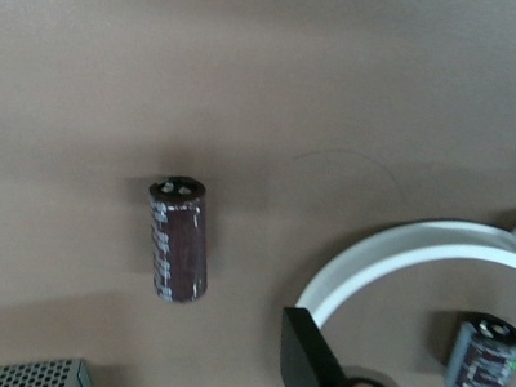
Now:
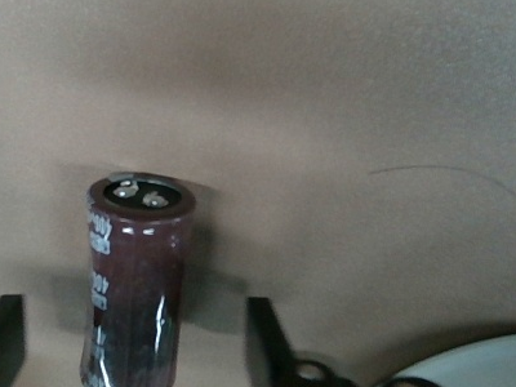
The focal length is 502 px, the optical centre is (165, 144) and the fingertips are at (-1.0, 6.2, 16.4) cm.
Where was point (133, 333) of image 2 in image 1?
[184, 262]
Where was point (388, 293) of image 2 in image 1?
[313, 221]
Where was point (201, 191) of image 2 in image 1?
[207, 182]
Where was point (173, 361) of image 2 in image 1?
[205, 274]
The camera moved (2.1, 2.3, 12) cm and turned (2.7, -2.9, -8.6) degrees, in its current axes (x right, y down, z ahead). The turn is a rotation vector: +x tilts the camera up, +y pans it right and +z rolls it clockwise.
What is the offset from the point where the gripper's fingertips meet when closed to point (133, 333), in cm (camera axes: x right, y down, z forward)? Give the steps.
Match in image 1: (184, 262)
Lens distortion: small
With the camera's turn undone = (184, 262) rotated by (-2.7, 2.9, 8.6) degrees = (190, 291)
Shift in x = 190 - 133 = 57 px
Pixels from centre = 190 - 165 = 25 px
Depth = (focal length * move right - pixels from centre * move ahead) / shift = (502 * 2.1 - 25 * 12) / 57 = (1054.2 - 300) / 57 = 754.2 / 57 = 13.2 cm
Right of the camera = (x - centre x) * depth / focal length = (133 - 165) * 13.2 / 502 = -0.8 cm
Down from the camera = (y - centre y) * depth / focal length = (333 - 144) * 13.2 / 502 = 5.0 cm
Offset = (right, down, depth) - fingertips = (-0.8, 5.0, 13.2) - (-1.0, 6.2, 16.4) = (0.2, -1.2, -3.2) cm
Between the fingers? maybe
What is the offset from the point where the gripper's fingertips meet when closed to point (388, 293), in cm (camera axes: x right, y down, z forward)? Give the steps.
Match in image 1: (313, 221)
Lens distortion: small
With the camera's turn undone = (313, 221) rotated by (-2.7, 2.9, 8.6) degrees = (327, 271)
Shift in x = 327 - 388 = -61 px
Pixels from centre = 327 - 165 = 162 px
Depth = (focal length * move right - pixels from centre * move ahead) / shift = (502 * 2.1 - 162 * 12) / (-61) = (1054.2 - 1944) / (-61) = -889.8 / (-61) = 14.6 cm
Right of the camera = (x - centre x) * depth / focal length = (388 - 165) * 14.6 / 502 = 6.5 cm
Down from the camera = (y - centre y) * depth / focal length = (293 - 144) * 14.6 / 502 = 4.3 cm
Offset = (right, down, depth) - fingertips = (6.5, 4.3, 14.6) - (-1.0, 6.2, 16.4) = (7.5, -1.9, -1.8) cm
Between the fingers? no
